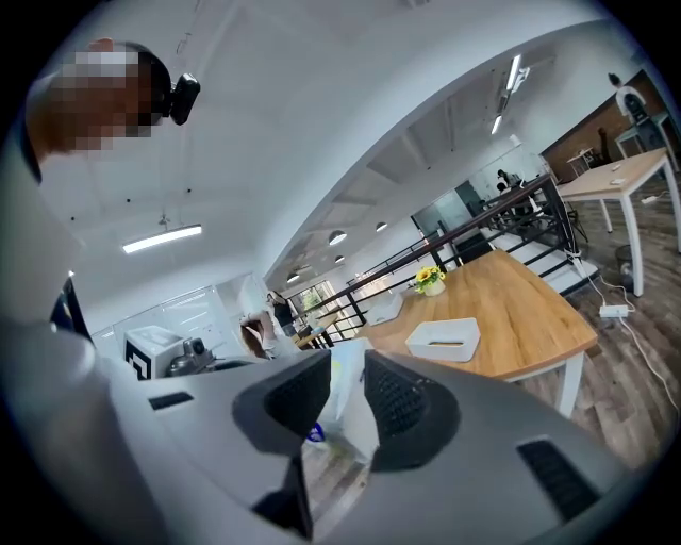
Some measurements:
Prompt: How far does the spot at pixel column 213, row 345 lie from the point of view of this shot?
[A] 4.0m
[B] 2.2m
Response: [B]

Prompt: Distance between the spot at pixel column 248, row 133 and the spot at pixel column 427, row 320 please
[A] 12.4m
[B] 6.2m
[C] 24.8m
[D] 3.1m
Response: [D]

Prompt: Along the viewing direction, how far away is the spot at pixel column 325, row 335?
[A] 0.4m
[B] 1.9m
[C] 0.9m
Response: [B]

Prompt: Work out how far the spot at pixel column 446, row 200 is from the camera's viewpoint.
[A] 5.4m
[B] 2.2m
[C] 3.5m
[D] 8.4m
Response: [A]

